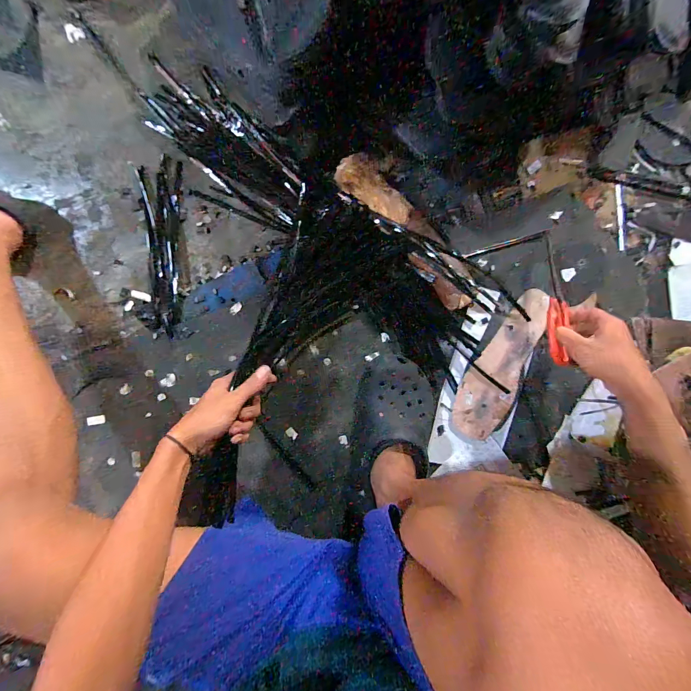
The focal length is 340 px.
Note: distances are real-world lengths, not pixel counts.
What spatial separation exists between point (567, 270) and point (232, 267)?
539mm

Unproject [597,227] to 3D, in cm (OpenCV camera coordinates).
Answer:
(42.6, -19.9, 56.8)

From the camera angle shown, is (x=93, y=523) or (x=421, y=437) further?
(x=421, y=437)

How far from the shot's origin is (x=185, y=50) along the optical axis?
18.16 inches

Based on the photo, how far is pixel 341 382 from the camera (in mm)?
541

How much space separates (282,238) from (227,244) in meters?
0.088

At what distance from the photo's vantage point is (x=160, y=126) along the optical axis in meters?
0.479

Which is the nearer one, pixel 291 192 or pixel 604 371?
pixel 604 371

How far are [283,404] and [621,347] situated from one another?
17.68 inches

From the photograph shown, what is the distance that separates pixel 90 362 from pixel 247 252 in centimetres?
28.7

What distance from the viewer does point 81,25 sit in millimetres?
460

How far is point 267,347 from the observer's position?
1.678 feet

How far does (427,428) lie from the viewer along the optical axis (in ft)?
1.776

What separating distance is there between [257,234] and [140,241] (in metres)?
0.173

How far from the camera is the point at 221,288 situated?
1.714 feet

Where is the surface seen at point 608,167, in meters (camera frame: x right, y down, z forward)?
(0.432, -0.292, 0.552)

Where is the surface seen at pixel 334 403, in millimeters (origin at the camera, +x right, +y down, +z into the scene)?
(-17, 93, 540)

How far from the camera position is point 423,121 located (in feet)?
1.524

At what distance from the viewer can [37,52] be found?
46.4 cm

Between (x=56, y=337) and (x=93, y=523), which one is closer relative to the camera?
(x=93, y=523)

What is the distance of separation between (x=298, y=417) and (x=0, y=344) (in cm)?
37.5
